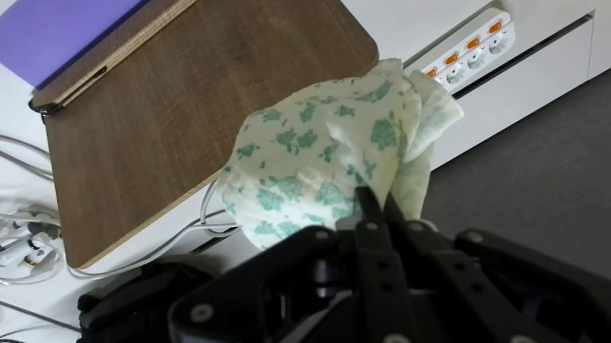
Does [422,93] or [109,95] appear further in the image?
[109,95]

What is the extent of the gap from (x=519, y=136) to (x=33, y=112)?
2.987 feet

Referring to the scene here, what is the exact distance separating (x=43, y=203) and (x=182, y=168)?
1.302ft

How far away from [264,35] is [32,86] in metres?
0.35

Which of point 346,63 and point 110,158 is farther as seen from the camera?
point 110,158

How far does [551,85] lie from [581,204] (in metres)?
0.26

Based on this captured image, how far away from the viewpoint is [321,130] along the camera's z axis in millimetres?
176

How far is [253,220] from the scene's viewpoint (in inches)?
7.21

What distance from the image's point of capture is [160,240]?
0.73 metres

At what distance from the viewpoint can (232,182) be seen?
7.21 inches

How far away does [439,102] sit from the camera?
0.18m

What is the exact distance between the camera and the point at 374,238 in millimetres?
119

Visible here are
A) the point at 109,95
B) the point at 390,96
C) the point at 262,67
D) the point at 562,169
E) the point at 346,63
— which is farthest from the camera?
the point at 562,169

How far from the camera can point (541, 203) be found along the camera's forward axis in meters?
0.72

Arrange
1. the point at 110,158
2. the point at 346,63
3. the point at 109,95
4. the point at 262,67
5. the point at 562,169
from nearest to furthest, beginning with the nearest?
the point at 346,63
the point at 262,67
the point at 110,158
the point at 109,95
the point at 562,169

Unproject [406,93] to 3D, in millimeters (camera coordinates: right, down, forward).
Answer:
(49, -38, 175)

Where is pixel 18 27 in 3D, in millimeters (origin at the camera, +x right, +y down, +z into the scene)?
(-354, -179, 448)

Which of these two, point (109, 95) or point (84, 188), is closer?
point (84, 188)

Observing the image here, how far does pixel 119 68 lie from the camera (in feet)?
1.53

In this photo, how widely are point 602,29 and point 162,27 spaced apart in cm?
81.1

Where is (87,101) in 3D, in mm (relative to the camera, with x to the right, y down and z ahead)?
(-283, -91, 470)

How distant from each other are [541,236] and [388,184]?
68.8cm

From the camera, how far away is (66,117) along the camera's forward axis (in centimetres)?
47.7
